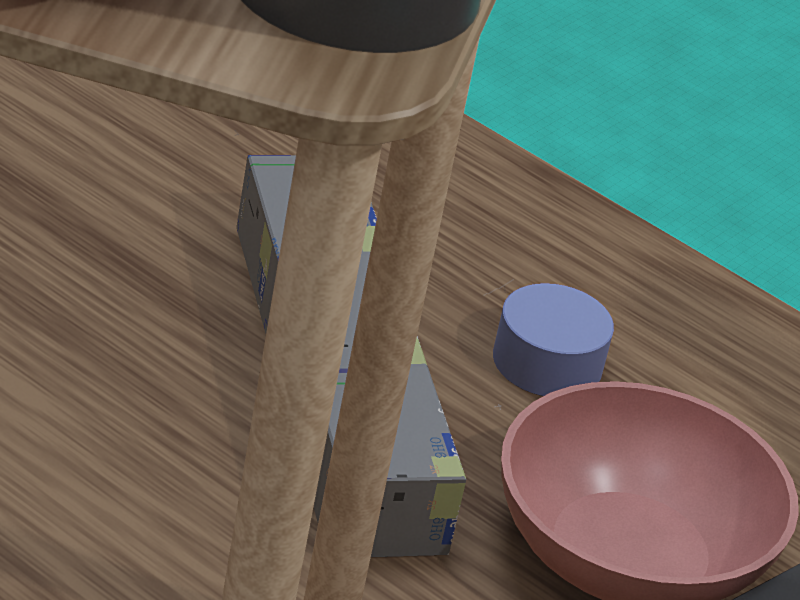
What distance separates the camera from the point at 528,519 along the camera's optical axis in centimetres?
92.5

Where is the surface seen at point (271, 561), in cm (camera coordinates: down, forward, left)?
(6.5, 67.7, 3.2)

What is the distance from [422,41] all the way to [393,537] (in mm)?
359

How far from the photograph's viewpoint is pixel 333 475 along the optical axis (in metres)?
0.85

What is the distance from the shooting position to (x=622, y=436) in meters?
1.00

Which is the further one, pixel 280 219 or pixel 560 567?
pixel 280 219

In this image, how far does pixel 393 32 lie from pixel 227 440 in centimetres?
39.8

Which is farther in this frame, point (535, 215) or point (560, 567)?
point (535, 215)

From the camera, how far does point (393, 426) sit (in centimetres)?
83.8

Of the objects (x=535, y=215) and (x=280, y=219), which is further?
(x=535, y=215)

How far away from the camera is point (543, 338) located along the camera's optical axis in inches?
40.47

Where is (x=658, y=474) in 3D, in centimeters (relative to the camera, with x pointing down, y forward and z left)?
(6.4, 99.5, -9.5)

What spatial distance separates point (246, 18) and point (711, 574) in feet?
1.35

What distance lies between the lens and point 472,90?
271.0 centimetres

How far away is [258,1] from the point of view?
0.61 meters

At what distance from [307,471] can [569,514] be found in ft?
1.08

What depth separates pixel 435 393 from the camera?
96.7 centimetres

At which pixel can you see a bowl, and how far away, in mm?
(646,492), 993 mm
